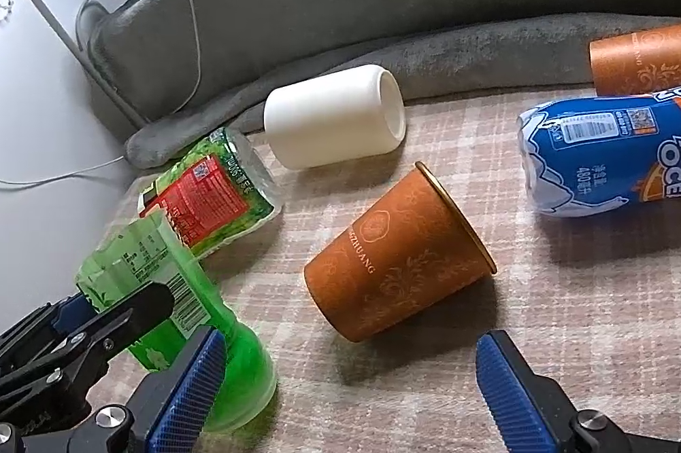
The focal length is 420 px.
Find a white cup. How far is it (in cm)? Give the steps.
Position in the image: (339, 116)
Edge pixels: (325, 75), (342, 160)
Size in pixels = sqrt((342 - 325)^2 + (160 - 75)^2) = 87 px
Physical size: about 6.7 cm
Distance = focal length * physical size / size in pixels = 420 * 6.7 / 87 = 32.3 cm
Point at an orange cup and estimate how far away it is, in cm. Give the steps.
Position in the image: (411, 251)
Edge pixels: (323, 314), (461, 214)
Size in pixels = sqrt((461 - 323)^2 + (314 - 214)^2) = 170 px
Physical size: about 8.3 cm
Distance = focal length * physical size / size in pixels = 420 * 8.3 / 170 = 20.5 cm
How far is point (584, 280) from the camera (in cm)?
19.7
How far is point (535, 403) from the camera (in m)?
0.080
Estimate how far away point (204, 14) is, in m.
0.390
